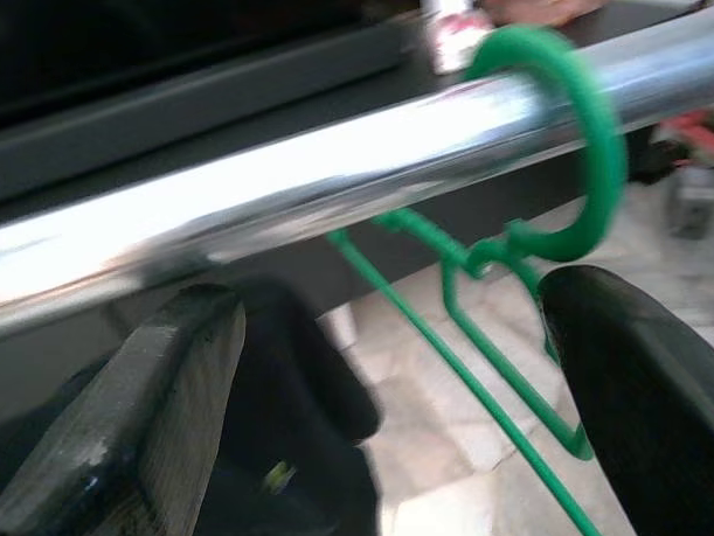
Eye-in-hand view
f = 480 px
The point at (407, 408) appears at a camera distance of 35.5 inches.
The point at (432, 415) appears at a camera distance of 34.9 inches.
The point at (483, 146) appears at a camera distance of 3.7 inches.
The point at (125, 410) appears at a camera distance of 2.3 inches.
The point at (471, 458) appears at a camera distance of 33.0 inches.
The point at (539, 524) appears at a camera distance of 30.2 inches.
